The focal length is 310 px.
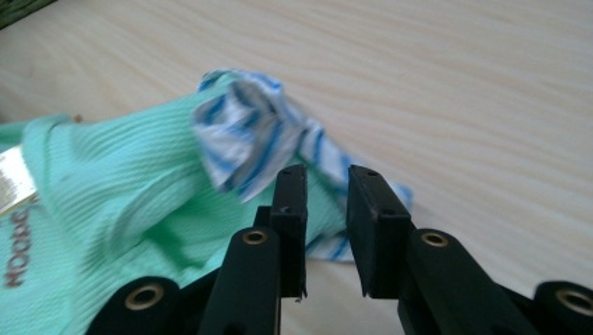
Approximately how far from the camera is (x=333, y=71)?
21.5 centimetres

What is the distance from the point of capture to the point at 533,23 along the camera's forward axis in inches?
8.78

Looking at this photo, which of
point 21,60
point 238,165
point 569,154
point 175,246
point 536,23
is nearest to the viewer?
point 238,165

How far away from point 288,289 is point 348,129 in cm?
12.7

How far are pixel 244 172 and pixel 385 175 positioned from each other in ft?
0.289

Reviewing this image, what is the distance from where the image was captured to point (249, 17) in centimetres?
25.9

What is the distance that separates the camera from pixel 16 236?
6.46 inches

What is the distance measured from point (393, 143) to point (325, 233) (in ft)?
0.243

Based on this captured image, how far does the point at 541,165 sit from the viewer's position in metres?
0.163

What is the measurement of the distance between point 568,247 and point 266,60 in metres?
0.209

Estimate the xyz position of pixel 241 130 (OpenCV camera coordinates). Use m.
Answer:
(-0.020, -0.014, 0.114)

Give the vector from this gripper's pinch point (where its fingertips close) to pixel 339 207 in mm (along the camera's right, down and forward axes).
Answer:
(12, 12, 31)

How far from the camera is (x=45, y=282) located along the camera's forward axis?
6.00 inches

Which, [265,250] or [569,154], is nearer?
[265,250]

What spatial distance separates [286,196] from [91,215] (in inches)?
3.73

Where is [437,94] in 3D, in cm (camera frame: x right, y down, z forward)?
(9.1, -4.7, 19.6)

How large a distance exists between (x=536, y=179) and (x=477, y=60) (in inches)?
3.72

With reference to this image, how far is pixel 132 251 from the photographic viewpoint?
135 millimetres

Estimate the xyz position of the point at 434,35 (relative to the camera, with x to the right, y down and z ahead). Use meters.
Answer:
(0.103, -0.099, 0.226)

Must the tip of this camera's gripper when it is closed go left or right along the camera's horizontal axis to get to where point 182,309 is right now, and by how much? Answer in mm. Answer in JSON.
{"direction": "left", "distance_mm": 30}

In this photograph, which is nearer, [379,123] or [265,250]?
[265,250]

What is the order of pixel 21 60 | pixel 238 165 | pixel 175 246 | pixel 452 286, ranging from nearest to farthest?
pixel 452 286
pixel 238 165
pixel 175 246
pixel 21 60

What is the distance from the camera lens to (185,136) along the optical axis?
0.409 feet

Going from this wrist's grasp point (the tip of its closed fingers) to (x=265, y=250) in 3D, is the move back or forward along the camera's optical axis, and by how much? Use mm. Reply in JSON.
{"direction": "back", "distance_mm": 47}

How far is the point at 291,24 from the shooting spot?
0.248 meters

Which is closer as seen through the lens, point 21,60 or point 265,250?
point 265,250

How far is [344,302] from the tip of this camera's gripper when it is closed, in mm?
61
